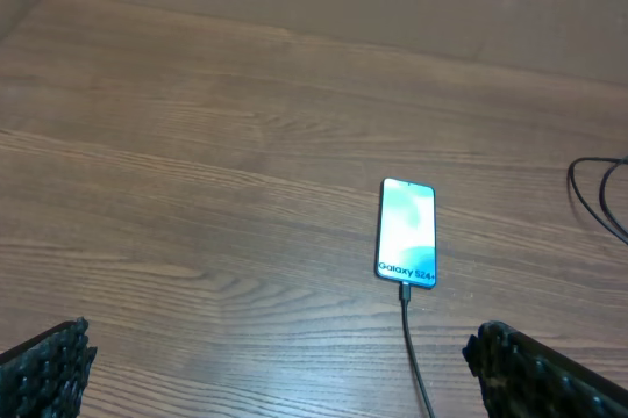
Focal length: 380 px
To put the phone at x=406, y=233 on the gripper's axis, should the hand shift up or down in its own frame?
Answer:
down
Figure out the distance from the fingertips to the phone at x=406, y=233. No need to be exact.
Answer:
around 0.44 meters
